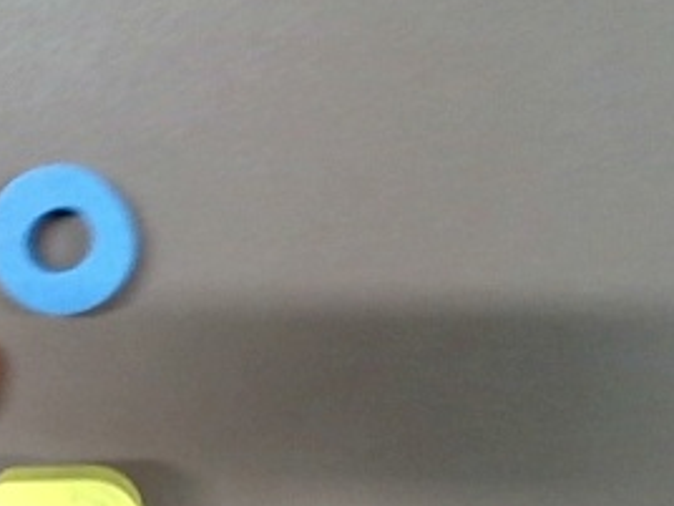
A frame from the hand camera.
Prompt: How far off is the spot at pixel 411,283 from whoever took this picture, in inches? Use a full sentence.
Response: The spot at pixel 411,283 appears at a camera distance of 6.8 inches.

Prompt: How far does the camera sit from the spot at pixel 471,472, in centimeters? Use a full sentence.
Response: Relative to the camera, the spot at pixel 471,472 sits at a depth of 17.8 centimeters.

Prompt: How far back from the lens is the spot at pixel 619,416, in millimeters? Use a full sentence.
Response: The camera is separated from the spot at pixel 619,416 by 180 millimeters.

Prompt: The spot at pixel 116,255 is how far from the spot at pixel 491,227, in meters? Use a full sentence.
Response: Taking depth into account, the spot at pixel 491,227 and the spot at pixel 116,255 are 0.064 meters apart.

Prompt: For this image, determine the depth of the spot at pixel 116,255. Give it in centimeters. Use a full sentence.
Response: The distance between the lens and the spot at pixel 116,255 is 15.9 centimeters.

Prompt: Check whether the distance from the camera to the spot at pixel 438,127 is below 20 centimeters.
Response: Yes

